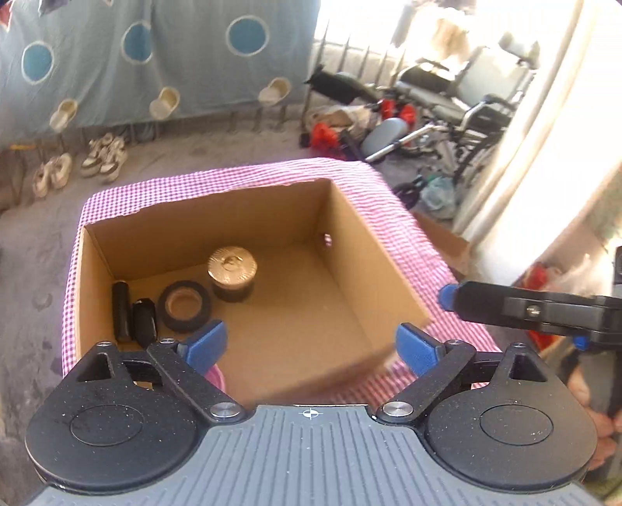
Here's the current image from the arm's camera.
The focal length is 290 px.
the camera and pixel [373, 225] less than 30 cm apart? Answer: No.
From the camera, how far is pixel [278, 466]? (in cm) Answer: 4.5 cm.
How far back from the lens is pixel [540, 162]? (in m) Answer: 0.792 m.
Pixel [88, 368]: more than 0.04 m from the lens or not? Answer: Yes.
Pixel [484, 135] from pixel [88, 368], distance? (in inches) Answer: 57.9 in.
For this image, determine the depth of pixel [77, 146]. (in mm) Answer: 1051 mm.
